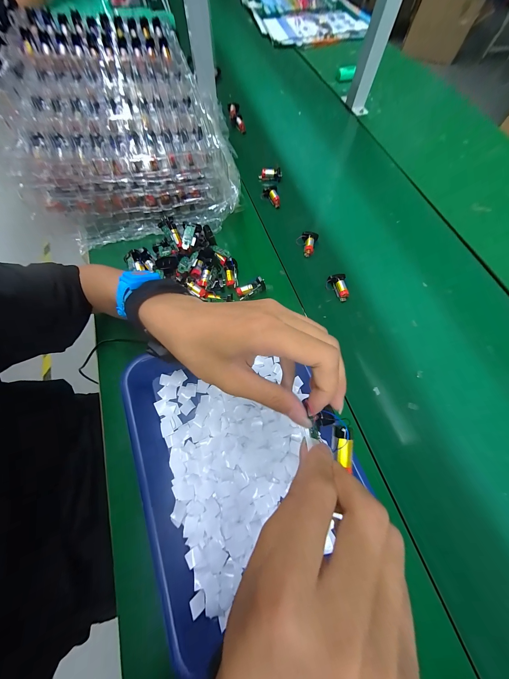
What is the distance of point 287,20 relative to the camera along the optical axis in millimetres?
897

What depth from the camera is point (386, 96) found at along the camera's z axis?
72.1cm

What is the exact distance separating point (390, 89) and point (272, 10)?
0.751 m

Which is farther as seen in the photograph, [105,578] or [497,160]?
[497,160]

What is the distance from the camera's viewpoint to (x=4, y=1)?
0.696m

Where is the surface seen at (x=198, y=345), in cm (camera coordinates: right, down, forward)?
(-3.8, 0.4, 15.5)

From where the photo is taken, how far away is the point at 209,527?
0.269 meters

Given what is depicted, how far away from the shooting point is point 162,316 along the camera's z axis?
18.3 cm

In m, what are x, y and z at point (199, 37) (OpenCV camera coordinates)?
(-0.133, -0.738, 0.559)

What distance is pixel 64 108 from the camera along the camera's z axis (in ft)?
1.336

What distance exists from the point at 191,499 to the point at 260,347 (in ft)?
0.809

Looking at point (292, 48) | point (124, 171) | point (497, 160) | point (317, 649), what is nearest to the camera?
point (317, 649)

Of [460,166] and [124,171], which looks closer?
[124,171]

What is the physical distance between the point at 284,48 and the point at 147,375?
1222 mm

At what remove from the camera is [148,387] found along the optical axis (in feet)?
1.114

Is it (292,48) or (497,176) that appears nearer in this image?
(497,176)

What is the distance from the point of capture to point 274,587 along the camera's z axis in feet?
0.296

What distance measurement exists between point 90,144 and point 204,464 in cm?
51.9

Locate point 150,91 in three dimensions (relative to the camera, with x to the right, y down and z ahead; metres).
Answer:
(-0.194, -0.461, 0.424)

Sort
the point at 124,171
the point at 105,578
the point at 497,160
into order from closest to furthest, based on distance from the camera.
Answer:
the point at 105,578 < the point at 124,171 < the point at 497,160

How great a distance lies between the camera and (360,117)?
67.5 cm

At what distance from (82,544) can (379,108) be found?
1.228m

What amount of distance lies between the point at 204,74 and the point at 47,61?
0.419m
